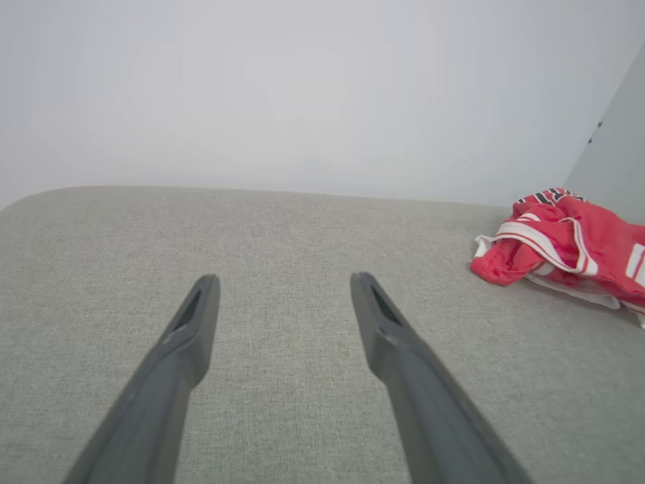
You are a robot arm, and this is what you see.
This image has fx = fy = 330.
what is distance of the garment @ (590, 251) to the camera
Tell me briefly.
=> From the lens, the garment @ (590, 251) is about 34 cm away.
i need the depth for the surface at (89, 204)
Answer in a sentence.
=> Relative to the camera, the surface at (89, 204) sits at a depth of 39 cm.
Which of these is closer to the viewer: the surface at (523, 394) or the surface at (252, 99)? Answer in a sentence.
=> Between the surface at (523, 394) and the surface at (252, 99), the one that comes first in depth is the surface at (523, 394).
